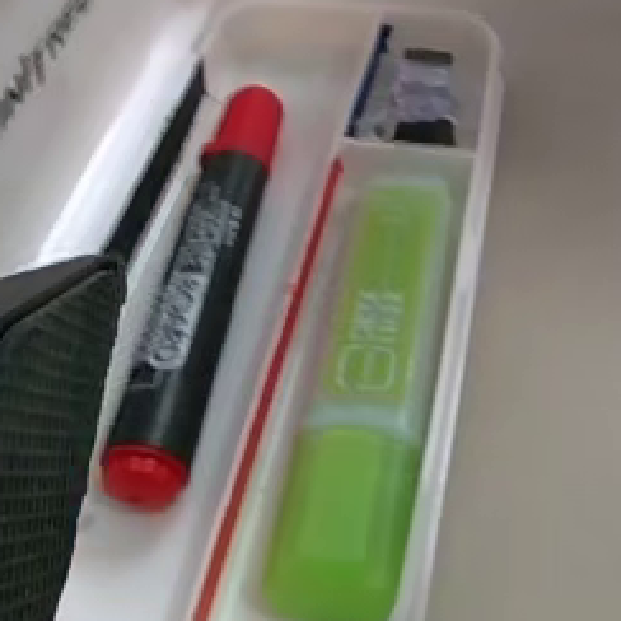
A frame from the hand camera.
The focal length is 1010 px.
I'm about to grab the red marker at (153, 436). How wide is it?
~1.7 cm
